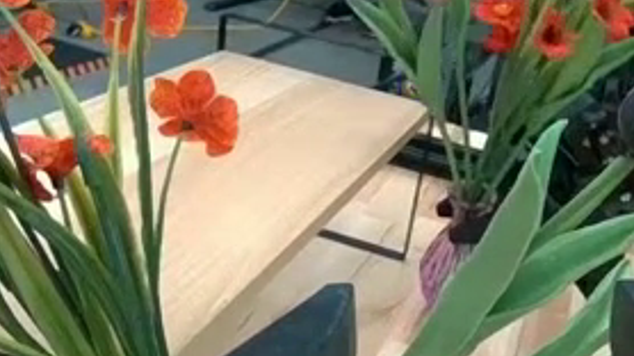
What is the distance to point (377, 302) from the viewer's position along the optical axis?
0.609 metres

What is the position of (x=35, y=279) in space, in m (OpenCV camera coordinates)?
(-0.076, 0.028, 0.217)

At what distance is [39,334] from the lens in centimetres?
23.1

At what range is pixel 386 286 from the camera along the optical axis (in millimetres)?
632

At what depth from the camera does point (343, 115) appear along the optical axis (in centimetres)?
57.5

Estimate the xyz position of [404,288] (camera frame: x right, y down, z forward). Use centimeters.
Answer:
(7.7, 9.5, 63.2)

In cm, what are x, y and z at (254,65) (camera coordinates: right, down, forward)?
(-5.1, -9.8, 65.7)

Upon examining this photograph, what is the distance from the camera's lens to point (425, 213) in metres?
0.771

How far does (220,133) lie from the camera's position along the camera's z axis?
0.887 feet

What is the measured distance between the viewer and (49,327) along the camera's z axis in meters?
0.221

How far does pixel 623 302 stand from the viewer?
95 millimetres

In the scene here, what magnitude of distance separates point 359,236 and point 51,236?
511mm

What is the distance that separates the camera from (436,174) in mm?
860
